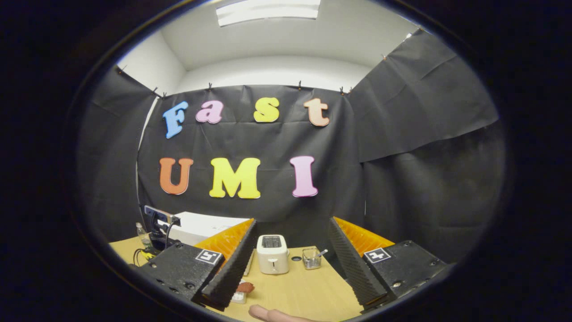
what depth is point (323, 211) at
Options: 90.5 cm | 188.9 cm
90.5 cm
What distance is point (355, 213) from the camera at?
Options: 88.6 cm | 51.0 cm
88.6 cm
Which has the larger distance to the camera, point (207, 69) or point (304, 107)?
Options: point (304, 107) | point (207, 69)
point (207, 69)
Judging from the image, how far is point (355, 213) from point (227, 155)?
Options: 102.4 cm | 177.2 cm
102.4 cm
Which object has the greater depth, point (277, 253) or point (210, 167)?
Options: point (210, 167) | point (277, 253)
point (210, 167)
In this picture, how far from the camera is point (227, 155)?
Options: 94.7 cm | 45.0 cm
94.7 cm
